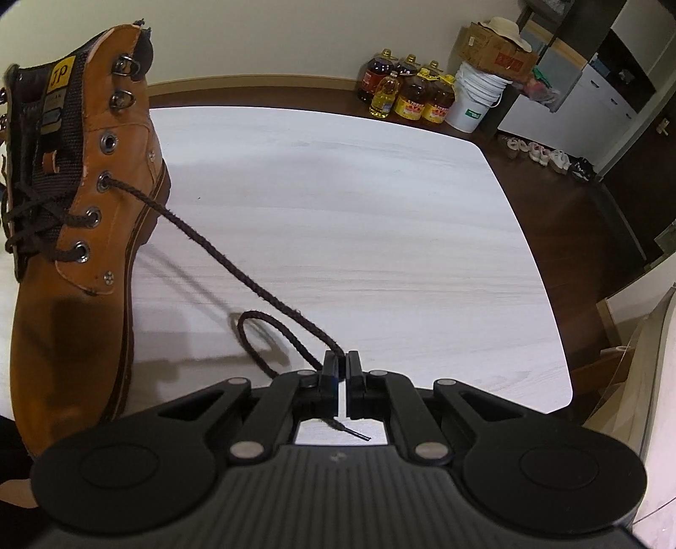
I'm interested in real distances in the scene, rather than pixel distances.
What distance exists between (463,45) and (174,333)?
1925mm

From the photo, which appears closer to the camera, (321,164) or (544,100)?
(321,164)

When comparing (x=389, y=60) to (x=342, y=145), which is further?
(x=389, y=60)

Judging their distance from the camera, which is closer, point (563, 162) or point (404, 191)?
point (404, 191)

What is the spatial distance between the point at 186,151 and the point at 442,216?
0.924ft

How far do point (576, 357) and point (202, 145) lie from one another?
1.528m

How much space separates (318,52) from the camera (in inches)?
52.80

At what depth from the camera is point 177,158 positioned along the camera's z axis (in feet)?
0.917

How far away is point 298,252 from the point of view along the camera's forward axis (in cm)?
26.2

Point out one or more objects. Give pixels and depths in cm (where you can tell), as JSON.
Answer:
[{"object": "boot", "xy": [64, 296]}, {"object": "white bucket", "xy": [477, 106], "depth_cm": 149.0}, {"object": "cardboard box", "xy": [499, 47], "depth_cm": 113.9}]

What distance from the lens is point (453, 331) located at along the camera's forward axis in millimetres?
254

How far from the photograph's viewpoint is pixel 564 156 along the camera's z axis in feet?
5.960

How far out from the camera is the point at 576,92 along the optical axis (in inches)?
52.17

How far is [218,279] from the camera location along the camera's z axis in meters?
0.237

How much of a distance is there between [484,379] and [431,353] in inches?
2.16

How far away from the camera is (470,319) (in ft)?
0.862

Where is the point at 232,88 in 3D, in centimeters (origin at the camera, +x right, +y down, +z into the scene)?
(-58.6, -106.5, 141.2)

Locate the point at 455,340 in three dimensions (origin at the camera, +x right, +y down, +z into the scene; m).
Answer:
(0.097, 0.047, 0.250)
